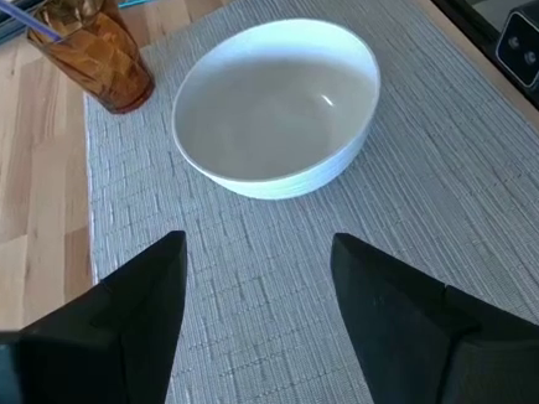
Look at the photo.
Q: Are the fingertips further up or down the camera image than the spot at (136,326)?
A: The fingertips are further up in the camera image.
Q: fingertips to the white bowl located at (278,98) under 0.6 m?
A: yes
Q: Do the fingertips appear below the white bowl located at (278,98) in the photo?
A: Yes.
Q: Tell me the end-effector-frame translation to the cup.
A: 0.135 m to the left, 0.041 m up and 0.290 m forward in the hand's frame.
